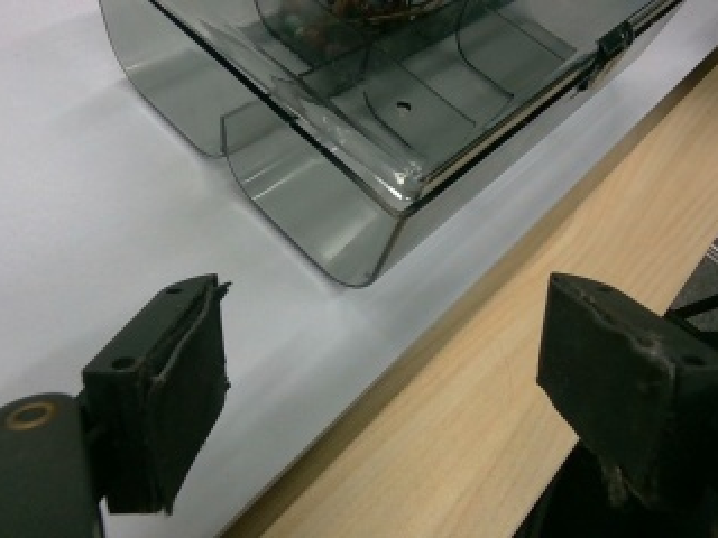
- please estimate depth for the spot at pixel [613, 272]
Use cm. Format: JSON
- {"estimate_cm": 19.9}
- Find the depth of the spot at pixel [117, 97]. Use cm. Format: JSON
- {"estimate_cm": 16.6}
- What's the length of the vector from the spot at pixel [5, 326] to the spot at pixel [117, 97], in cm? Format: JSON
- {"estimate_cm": 8.8}
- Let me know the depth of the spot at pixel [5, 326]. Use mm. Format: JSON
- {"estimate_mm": 119}
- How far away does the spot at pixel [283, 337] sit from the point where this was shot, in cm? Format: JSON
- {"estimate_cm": 13.4}
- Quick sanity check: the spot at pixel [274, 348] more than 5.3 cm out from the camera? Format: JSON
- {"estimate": true}
